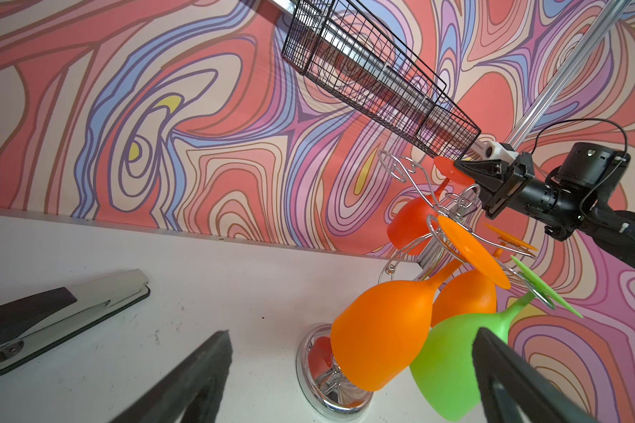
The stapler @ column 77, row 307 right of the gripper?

No.

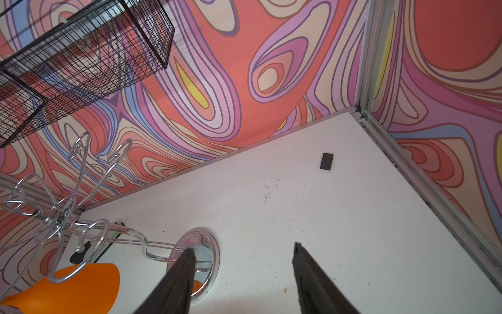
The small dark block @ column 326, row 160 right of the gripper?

Yes.

